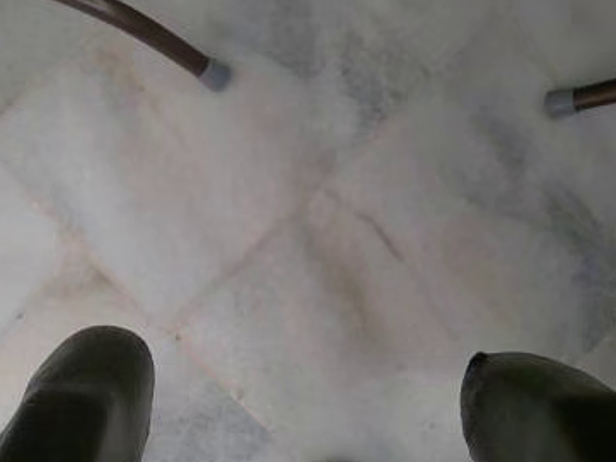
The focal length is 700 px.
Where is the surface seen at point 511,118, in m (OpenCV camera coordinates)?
(0.196, -0.107, 0.698)

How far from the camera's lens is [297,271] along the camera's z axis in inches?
25.89

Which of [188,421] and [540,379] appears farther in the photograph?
[188,421]

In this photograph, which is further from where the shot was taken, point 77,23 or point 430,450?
point 77,23

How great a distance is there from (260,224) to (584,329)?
1.038 ft

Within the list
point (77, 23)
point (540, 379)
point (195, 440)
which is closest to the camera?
point (540, 379)

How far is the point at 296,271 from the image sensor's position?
65.8 cm

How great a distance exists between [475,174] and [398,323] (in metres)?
0.161

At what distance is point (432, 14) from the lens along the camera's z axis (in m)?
0.718

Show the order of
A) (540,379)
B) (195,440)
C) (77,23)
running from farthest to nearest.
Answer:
(77,23), (195,440), (540,379)

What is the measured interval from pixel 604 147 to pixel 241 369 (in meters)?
0.406

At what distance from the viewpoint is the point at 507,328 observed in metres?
0.653

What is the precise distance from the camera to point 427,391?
636 mm

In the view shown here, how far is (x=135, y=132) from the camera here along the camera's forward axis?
683 millimetres

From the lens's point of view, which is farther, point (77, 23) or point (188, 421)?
point (77, 23)

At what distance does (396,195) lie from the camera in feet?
2.222

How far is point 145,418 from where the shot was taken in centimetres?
9.4

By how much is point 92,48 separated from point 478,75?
0.382m

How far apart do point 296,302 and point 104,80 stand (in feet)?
0.958

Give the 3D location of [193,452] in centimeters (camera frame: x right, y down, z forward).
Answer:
(-10.3, 20.4, 61.7)

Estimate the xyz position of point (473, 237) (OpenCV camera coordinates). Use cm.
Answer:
(15.7, 0.8, 67.0)

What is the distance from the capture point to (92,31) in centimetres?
70.5

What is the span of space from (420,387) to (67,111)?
434 millimetres
